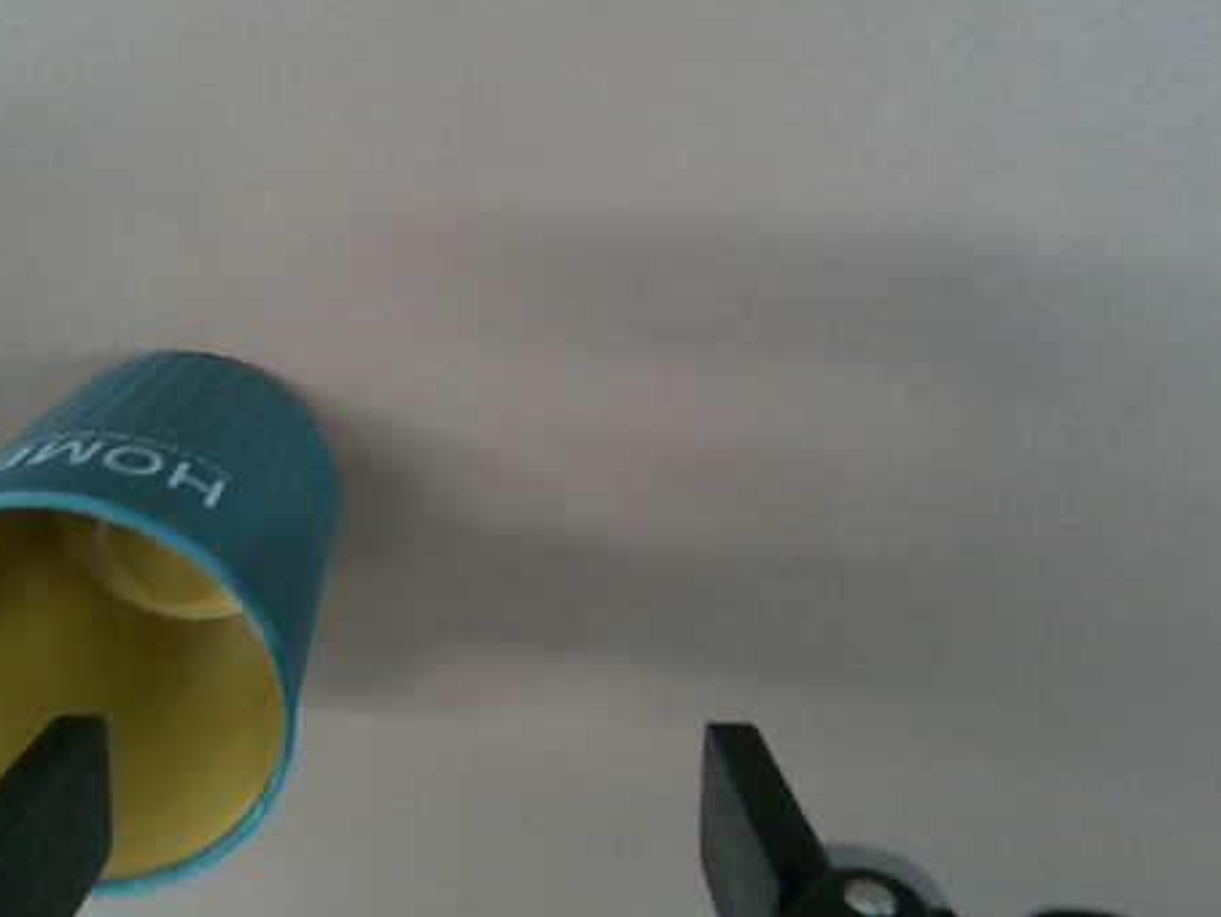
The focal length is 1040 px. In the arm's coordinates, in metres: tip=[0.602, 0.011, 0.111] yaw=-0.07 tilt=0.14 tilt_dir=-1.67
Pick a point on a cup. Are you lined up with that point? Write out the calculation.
Cup: at (90, 619)
Where the gripper would land: (441, 487)
Error right in the picture ≈ -0.088 m
Error up in the picture ≈ -0.027 m
Picture right, in the arm's axes = (cos(yaw), sin(yaw)) = (cos(-0.07), sin(-0.07)) = (0.998, -0.070)
Picture up, in the arm's axes = (-sin(yaw), cos(yaw)) = (0.070, 0.998)
Move = error right * picture right + error up * picture up = -0.088 * (0.998, -0.070) + (-0.027) * (0.070, 0.998) = (-0.090, -0.021) m
Goal = tip + move = (0.602, 0.011) + (-0.090, -0.021) = (0.512, -0.010) m
Distance to move = sqrt((-0.090)^2 + (-0.021)^2) = 0.092 m
Lined up (within 0.02 m)? 0.092 >= 0.02, so no
